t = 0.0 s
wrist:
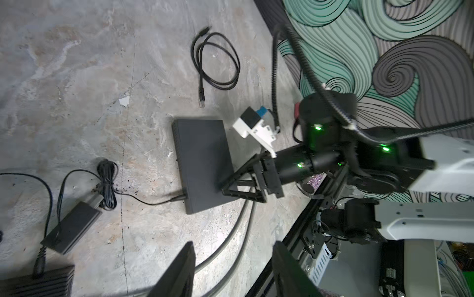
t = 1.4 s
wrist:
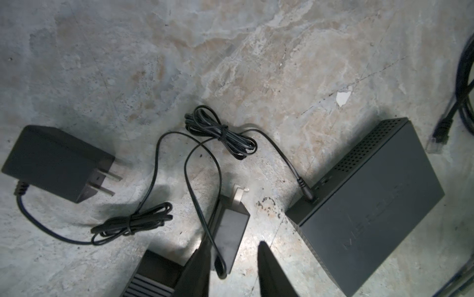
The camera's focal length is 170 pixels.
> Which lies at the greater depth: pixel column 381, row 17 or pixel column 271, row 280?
Pixel column 381, row 17.
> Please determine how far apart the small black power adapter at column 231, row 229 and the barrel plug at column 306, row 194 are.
8.3 centimeters.
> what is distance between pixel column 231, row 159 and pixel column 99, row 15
15.8 centimeters.
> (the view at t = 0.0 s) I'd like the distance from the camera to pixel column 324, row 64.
60.1 centimeters.
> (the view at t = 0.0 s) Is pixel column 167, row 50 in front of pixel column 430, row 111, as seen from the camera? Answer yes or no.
Yes.
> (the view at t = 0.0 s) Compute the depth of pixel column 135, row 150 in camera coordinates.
27.6 centimeters.
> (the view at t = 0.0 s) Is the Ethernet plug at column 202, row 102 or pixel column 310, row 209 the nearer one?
The Ethernet plug at column 202, row 102.
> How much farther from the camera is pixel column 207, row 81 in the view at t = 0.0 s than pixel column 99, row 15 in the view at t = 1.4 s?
26.0 centimeters.
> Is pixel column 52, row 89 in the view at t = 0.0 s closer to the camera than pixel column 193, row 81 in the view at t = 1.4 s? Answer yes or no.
No.
